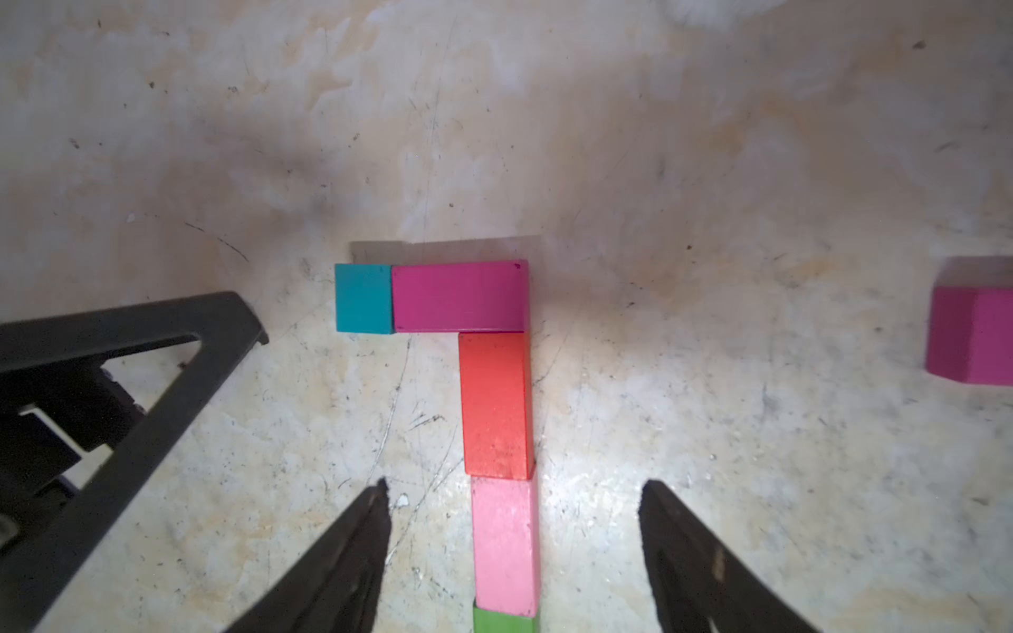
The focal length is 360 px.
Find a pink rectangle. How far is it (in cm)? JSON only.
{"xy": [505, 545], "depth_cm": 16.7}
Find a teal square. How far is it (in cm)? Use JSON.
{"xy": [363, 299], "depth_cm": 17.1}
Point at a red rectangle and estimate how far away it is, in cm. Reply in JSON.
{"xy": [495, 403], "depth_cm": 16.0}
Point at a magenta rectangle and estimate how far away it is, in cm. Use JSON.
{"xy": [459, 295], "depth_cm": 16.0}
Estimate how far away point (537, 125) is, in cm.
16.3
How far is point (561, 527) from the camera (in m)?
0.172
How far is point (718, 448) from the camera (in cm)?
15.5
